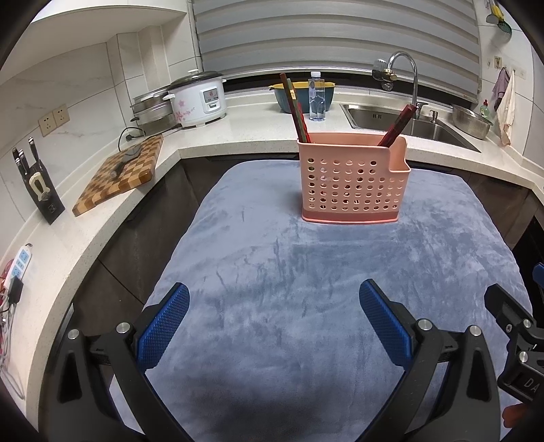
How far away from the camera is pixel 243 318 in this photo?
0.804 feet

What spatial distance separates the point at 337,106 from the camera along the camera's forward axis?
0.838m

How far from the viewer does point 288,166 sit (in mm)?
541

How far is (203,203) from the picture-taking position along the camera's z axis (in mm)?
472

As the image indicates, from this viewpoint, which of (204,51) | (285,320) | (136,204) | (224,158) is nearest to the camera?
(285,320)

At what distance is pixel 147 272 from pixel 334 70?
1.189 metres

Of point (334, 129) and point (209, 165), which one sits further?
point (209, 165)

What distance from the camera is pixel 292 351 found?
0.206m

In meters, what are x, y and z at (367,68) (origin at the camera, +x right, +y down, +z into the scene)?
(0.489, -0.790, 0.785)

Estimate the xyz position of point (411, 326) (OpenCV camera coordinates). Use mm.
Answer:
(57, 43, 63)

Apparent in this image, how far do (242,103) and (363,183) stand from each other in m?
0.966

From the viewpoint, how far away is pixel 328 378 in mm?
176

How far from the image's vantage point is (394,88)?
84.1cm

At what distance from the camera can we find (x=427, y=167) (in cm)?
49.1

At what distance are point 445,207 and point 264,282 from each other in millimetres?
407

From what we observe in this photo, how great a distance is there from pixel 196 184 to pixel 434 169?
812 mm

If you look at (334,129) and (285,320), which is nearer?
(285,320)

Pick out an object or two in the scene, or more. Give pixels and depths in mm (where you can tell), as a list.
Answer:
- knife block (51,207)
- blue-grey towel (272,272): 295 mm
- water bottle (316,98)
- pink perforated utensil holder (354,180): 299 mm
- checkered cutting board (118,173): 474 mm
- rice cooker (198,100): 701 mm
